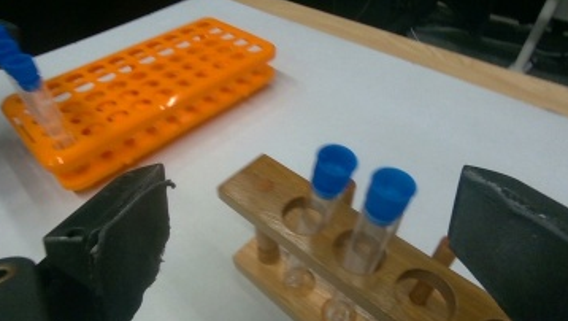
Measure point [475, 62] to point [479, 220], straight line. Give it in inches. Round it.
Roughly 18 inches.
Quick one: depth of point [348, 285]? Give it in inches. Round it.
About 6 inches.
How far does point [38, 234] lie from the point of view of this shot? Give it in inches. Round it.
The camera is 10 inches from point [38, 234].
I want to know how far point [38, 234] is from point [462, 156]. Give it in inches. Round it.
I'd say 14 inches.
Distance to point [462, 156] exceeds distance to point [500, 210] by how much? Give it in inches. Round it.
By about 9 inches.
